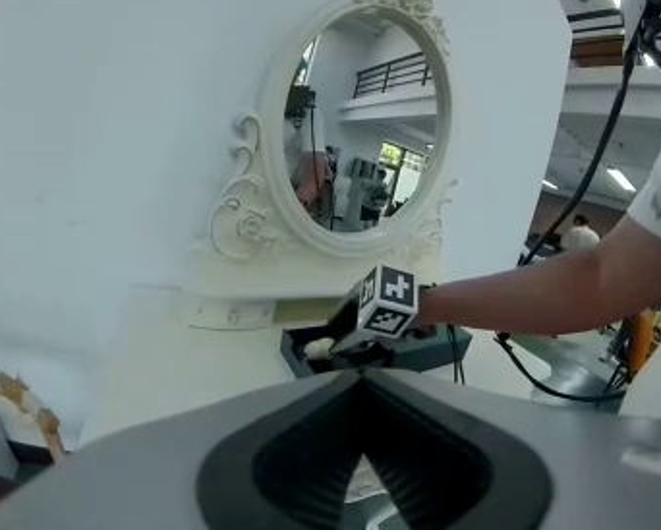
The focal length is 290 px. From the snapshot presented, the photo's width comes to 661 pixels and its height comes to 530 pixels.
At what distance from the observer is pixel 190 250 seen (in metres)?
0.625

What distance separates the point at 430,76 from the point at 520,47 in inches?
18.70

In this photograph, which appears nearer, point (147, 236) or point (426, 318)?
point (426, 318)

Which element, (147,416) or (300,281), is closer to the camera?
(147,416)

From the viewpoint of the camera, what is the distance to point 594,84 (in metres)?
1.714

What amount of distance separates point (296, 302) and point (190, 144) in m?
0.424

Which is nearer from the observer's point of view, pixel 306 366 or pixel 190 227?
pixel 306 366

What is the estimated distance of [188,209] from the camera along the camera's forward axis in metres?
0.621

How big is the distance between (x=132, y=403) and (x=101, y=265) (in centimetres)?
39.4

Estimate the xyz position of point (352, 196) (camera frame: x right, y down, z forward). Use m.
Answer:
(0.059, -0.185, 0.766)

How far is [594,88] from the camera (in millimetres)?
1760

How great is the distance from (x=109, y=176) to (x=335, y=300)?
1.909 feet

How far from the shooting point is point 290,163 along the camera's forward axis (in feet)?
2.088

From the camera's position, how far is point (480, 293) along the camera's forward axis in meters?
0.375

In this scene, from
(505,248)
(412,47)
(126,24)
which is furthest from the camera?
(505,248)

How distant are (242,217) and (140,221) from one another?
23.6 cm

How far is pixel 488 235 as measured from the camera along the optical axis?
100.8 cm

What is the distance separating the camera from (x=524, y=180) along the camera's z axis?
99.9cm

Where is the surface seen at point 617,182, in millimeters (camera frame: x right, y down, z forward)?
(4052, -1066, 2927)

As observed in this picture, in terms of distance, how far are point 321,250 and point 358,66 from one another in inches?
18.75

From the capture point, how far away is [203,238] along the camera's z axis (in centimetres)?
63.6

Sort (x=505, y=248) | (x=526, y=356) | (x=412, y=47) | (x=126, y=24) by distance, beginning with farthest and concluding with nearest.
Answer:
(x=505, y=248), (x=526, y=356), (x=412, y=47), (x=126, y=24)

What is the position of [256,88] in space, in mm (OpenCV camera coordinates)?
(-170, -386, 565)
